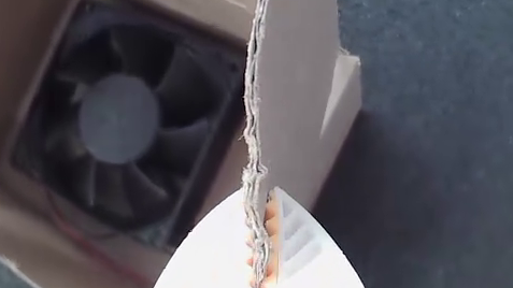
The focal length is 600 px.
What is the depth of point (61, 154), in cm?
27.5
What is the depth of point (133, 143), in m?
0.262
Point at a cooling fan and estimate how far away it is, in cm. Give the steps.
Pixel: (130, 123)
Opposite edges: (90, 214), (173, 25)
Span in pixels = √((173 − 90)² + (214 − 25)²) = 206 px
True span ≈ 9.9 cm
Depth = focal length × true span / span in pixels = 600 × 9.9 / 206 = 28.8 cm
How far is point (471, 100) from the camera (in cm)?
26.6
